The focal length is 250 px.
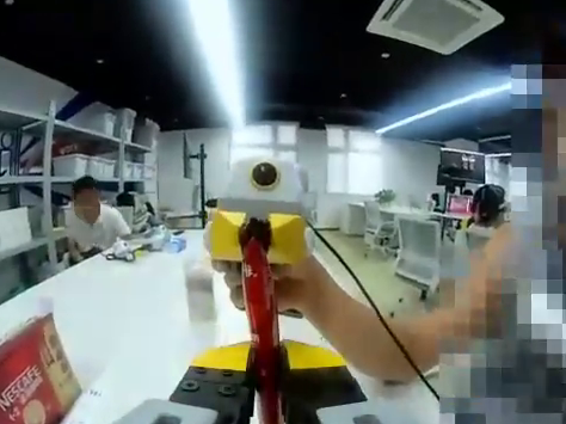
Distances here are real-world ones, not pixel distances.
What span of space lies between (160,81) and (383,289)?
386.3cm

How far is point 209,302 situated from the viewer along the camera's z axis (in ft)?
1.927

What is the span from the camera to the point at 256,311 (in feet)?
0.298

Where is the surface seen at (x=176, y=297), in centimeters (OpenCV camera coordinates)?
(-33.2, 26.5, 70.2)

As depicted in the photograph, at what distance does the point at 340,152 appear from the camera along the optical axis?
518.2cm

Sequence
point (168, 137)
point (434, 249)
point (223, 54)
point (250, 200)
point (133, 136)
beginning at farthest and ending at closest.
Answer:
point (168, 137), point (133, 136), point (223, 54), point (434, 249), point (250, 200)

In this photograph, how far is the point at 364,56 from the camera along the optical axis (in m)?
2.320

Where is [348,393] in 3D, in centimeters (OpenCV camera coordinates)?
(2.0, 5.5, 6.0)

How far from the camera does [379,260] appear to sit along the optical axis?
11.349 feet

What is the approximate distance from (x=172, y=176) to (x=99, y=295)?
4434 mm

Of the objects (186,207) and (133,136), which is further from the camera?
(186,207)

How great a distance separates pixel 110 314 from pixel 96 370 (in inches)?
9.92

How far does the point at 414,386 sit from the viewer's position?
0.327m

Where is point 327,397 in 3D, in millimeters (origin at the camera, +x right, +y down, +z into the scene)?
(14, 54, 59)

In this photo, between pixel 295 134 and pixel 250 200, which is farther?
pixel 295 134

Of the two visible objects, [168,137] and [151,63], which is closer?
[151,63]

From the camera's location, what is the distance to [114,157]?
297.0cm

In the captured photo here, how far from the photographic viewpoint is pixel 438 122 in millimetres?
3966

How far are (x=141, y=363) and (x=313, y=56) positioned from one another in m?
3.027

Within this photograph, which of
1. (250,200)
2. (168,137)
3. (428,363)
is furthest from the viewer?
(168,137)

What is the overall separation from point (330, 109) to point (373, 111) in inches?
31.17

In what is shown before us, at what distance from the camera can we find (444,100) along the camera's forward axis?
3006 millimetres

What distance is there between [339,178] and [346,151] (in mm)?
626
